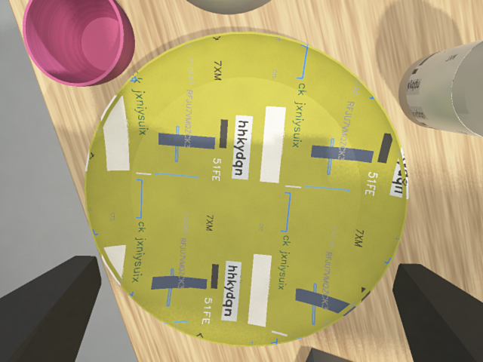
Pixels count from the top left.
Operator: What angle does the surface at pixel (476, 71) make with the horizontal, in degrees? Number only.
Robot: 68
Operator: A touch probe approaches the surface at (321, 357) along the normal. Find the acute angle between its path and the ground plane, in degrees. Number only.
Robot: 0
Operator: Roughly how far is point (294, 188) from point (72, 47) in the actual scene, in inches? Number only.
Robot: 6.6
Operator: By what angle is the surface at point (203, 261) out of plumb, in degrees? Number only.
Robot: 90
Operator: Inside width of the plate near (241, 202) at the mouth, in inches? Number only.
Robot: 7.9
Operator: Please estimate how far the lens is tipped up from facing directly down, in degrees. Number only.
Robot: 13
